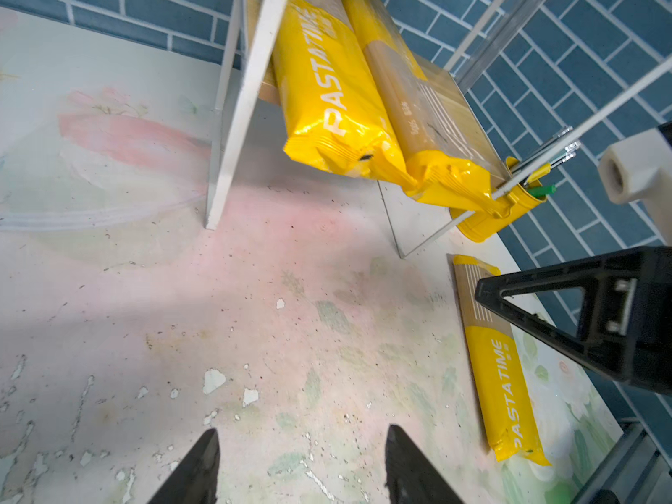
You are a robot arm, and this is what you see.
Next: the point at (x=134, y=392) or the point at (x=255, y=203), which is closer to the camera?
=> the point at (x=134, y=392)
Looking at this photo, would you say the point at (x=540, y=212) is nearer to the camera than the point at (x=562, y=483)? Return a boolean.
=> false
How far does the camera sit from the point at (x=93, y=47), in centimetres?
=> around 35.5 centimeters
